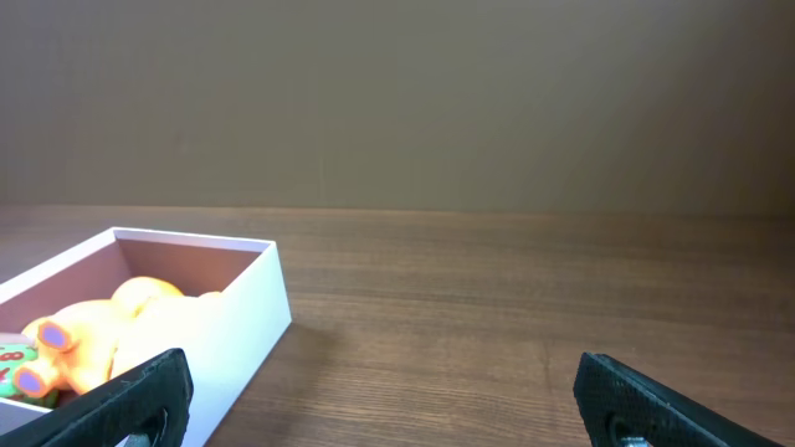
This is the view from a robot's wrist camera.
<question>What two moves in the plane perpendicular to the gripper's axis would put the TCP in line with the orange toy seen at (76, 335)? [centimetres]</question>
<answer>It's 22.0 centimetres to the left and 11.4 centimetres down in the gripper's frame.</answer>
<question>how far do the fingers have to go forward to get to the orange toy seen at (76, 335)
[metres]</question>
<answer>0.144 metres from the fingertips.</answer>
